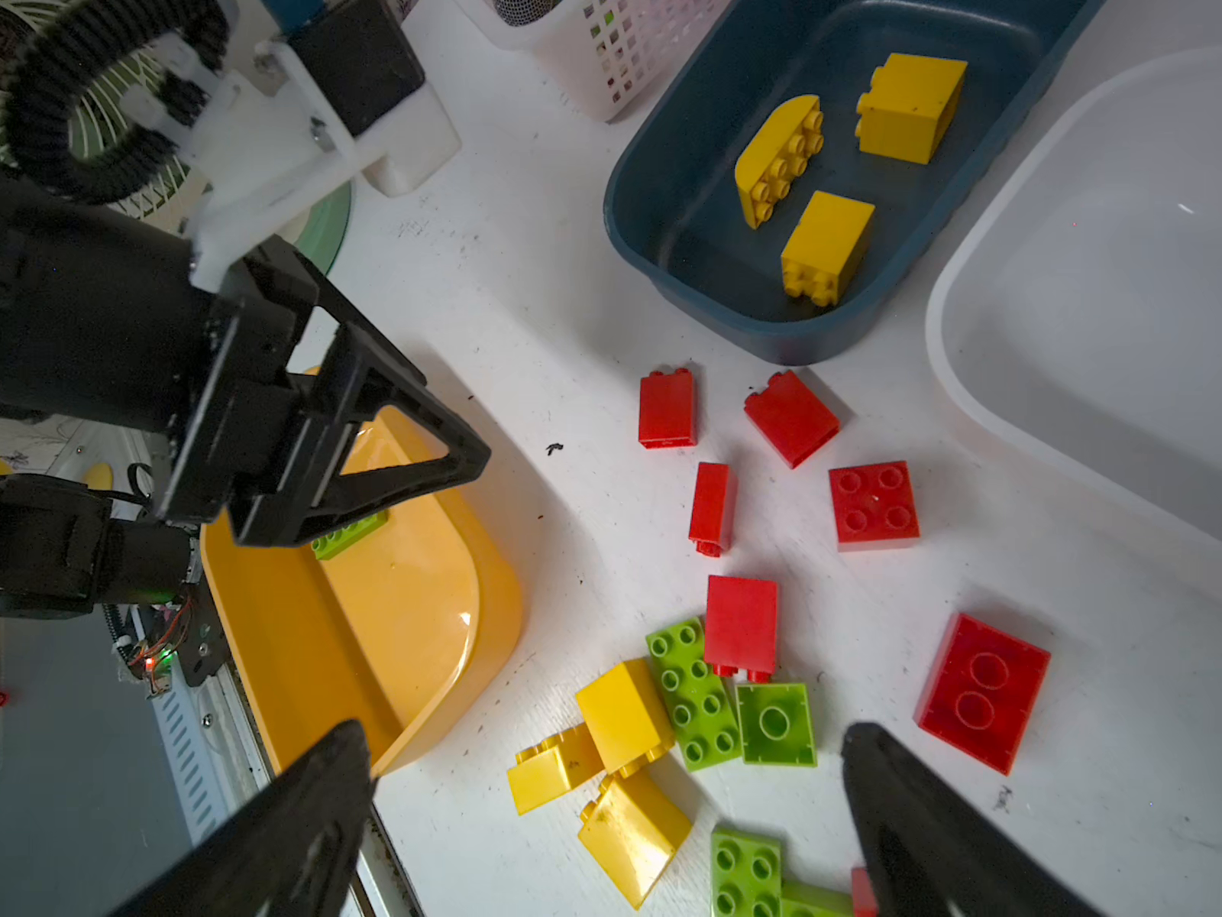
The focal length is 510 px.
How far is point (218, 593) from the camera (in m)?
0.336
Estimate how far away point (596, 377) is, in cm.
34.0
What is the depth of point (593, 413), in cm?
33.5
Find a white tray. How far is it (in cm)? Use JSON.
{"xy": [1129, 300], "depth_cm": 23.4}
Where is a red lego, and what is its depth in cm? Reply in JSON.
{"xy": [981, 692], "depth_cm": 21.1}
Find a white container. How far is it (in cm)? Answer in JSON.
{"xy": [604, 46], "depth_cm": 34.7}
